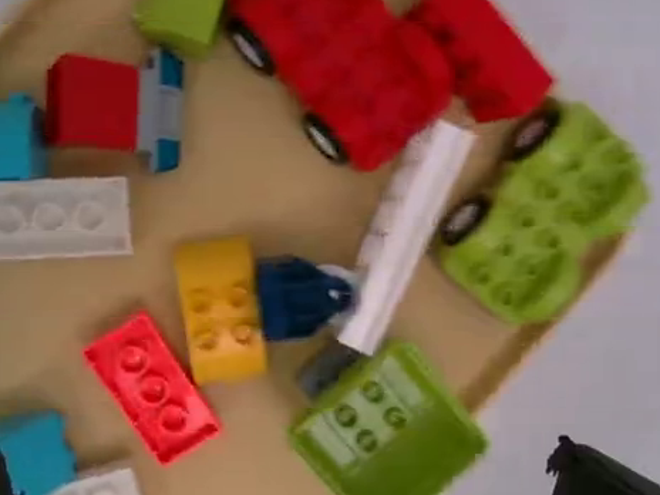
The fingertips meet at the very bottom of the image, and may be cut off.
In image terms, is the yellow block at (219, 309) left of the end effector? yes
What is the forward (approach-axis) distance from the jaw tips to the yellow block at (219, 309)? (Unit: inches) 5.4 in forward.
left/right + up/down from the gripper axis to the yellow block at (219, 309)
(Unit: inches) 1.1 in left; 1.7 in down.
